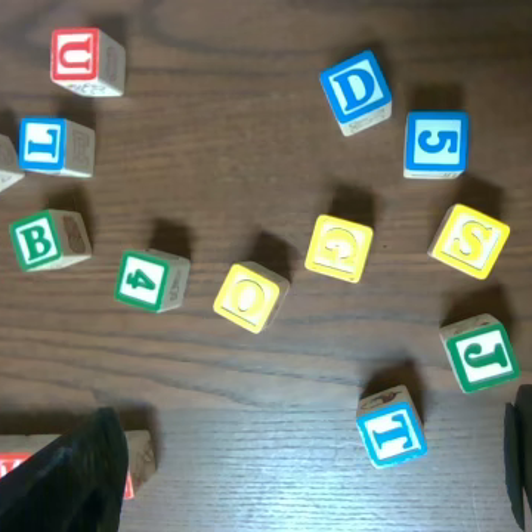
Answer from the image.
Query: If I nudge the gripper to the left, will it move away from the yellow cube near (472,237)? Format: JSON
Result: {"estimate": true}
Query: Straight-line check: does the blue-lettered cube near (389,420) lie within 11 inches of the fingertips? Format: JSON
Result: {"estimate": true}
Query: Which vertical direction in the frame gets the blue-lettered cube near (389,420) over to the yellow cube near (472,237)? Format: JSON
Result: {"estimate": "up"}
